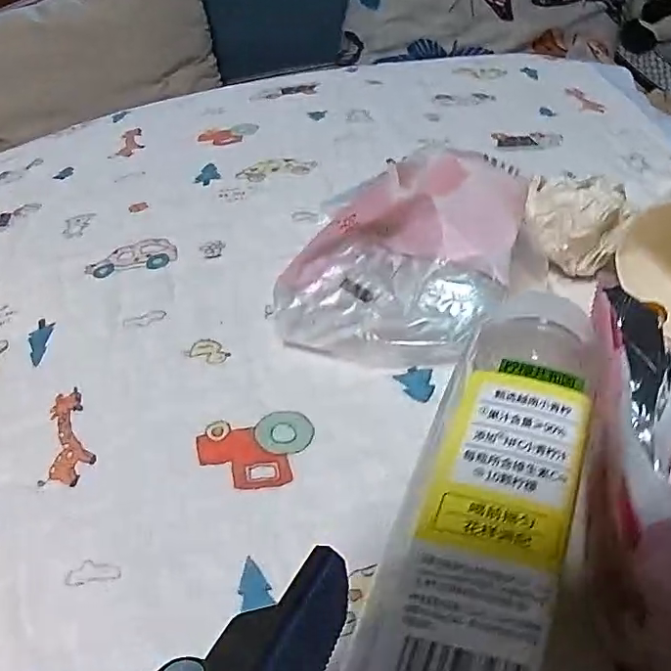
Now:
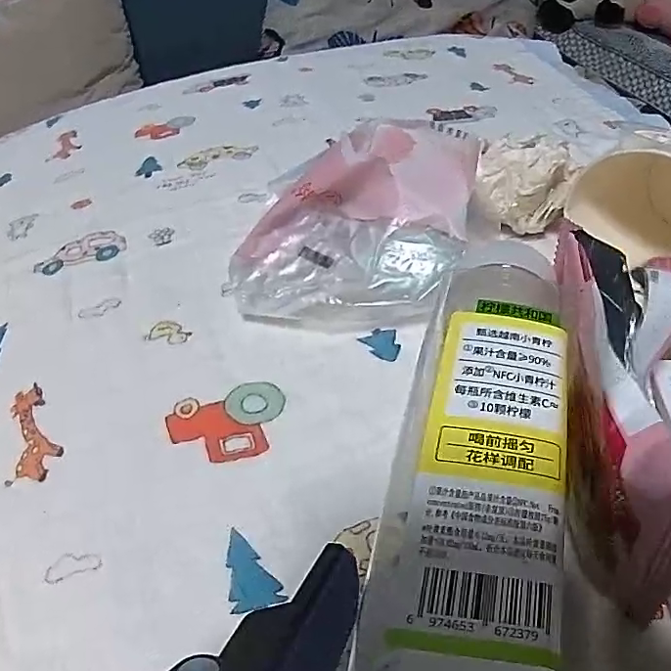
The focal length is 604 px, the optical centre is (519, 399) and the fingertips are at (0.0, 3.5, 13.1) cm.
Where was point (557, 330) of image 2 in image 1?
[579, 396]
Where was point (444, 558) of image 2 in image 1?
[426, 628]
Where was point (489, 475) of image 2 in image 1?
[484, 548]
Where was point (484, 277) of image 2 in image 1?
[514, 332]
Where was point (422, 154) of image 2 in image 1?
[472, 189]
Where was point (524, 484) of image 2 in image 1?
[517, 560]
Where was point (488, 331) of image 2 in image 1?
[507, 393]
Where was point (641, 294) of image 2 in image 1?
[668, 373]
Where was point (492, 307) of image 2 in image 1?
[515, 368]
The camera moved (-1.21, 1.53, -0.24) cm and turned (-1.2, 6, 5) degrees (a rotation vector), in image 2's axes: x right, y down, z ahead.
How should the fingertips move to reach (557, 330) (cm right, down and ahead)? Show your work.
Match in image 1: (579, 396)
Lens distortion: small
With the camera's turn undone = (579, 396) rotated by (1.2, -6, -5) degrees = (515, 381)
Parallax in y = 381 - 330 = 51 px
Pixels from centre = 381 - 399 = -18 px
Depth = (focal length × move down - pixels from centre × move ahead) / parallax = (604 × 1.53 - (-18) × (-0.24)) / 51 = (924.12 - 4.32) / 51 = 919.8 / 51 = 18.0 cm
Right of the camera = (x - centre x) × depth / focal length = (557 - 519) × 18.0 / 604 = 1.1 cm
Down from the camera = (y - centre y) × depth / focal length = (330 - 399) × 18.0 / 604 = -2.1 cm
Offset = (right, down, depth) - fingertips = (1.1, -2.1, 18.0) - (0.0, 3.5, 13.1) = (1.1, -5.6, 4.9) cm
Between the fingers? no
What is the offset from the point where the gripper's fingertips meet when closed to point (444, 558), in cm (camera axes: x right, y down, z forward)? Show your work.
Match in image 1: (426, 628)
Lens distortion: too large to triangulate
Depth ≈ 12.1 cm
Right of the camera ≈ -1.6 cm
Down from the camera ≈ 3.3 cm
Offset = (right, down, depth) - fingertips = (-1.6, 3.3, 12.1) - (0.0, 3.5, 13.1) = (-1.6, -0.2, -1.0) cm
Between the fingers? yes
